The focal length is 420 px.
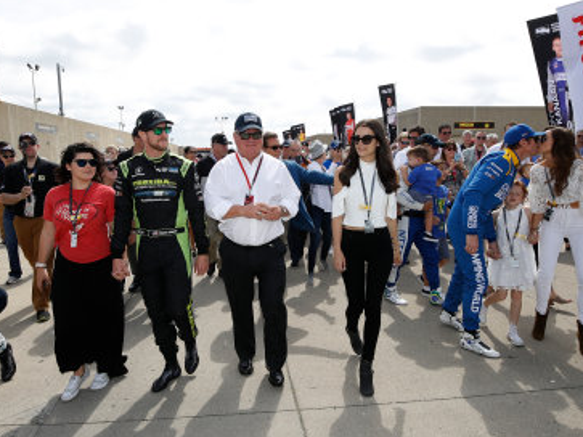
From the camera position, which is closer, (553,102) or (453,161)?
(453,161)

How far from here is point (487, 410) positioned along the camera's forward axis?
307 cm

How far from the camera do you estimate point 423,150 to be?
5.38 meters

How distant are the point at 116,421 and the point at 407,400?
2.14 metres

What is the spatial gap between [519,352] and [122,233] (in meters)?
3.73

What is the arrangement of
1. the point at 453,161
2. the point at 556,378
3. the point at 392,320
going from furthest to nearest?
the point at 453,161 > the point at 392,320 > the point at 556,378

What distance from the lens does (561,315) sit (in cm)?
506

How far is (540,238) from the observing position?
424cm

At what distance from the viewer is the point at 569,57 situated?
10764 millimetres

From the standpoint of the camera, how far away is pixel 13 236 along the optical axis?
5.87m

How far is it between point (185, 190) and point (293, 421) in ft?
6.20

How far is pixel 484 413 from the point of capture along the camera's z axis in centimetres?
303

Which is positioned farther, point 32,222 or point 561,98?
point 561,98

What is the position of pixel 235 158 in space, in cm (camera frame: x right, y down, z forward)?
(-46, -48, 332)

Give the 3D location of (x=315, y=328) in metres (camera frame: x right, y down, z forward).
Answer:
(0.25, 1.23, 4.63)

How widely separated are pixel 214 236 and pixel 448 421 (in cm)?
435

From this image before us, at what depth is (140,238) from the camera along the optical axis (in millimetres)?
3176

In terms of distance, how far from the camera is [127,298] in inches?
222

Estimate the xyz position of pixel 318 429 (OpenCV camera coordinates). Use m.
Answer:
(0.17, 1.42, 2.78)

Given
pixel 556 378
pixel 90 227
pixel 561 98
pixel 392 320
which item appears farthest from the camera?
pixel 561 98

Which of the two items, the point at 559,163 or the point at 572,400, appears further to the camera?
the point at 559,163

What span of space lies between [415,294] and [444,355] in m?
1.84

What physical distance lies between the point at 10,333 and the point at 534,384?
5097 mm
